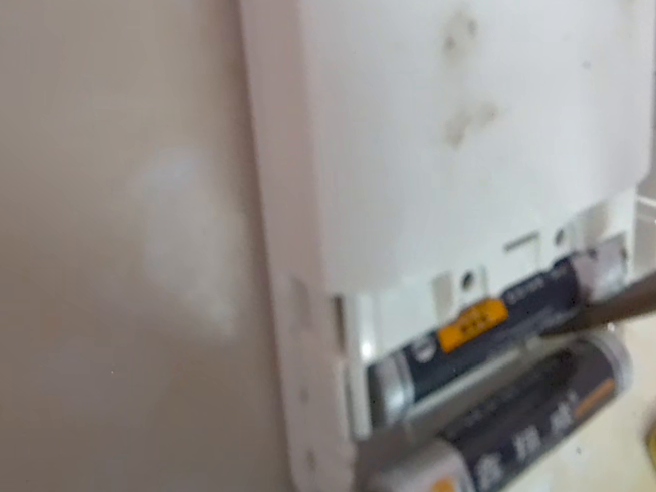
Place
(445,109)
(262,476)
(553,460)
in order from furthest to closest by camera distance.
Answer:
(553,460), (262,476), (445,109)

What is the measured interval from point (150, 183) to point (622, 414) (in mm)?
106

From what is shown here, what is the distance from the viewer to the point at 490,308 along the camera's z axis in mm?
82

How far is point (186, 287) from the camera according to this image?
0.245 feet

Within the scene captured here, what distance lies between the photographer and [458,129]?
65mm

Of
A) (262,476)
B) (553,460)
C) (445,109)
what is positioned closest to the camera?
(445,109)

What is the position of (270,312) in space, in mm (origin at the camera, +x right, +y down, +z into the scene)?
(-6, 7, 82)

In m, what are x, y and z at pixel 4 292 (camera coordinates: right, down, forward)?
(-0.028, 0.003, 0.065)

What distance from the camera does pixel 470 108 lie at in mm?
65

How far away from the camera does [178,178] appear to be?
70 mm

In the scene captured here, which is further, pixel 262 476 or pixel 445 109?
pixel 262 476

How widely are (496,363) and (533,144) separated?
3.2cm

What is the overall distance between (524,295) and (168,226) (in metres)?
0.043

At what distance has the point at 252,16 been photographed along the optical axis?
63mm

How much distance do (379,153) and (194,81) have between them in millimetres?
20

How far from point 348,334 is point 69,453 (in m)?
0.029

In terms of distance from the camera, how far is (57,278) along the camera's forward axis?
67mm

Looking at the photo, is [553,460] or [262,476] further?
[553,460]

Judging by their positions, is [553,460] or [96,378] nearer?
[96,378]

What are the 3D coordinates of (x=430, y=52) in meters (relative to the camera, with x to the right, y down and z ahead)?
(0.010, -0.017, 0.061)

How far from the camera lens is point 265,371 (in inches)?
3.30

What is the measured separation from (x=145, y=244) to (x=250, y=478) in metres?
0.032

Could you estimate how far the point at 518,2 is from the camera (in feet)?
0.210
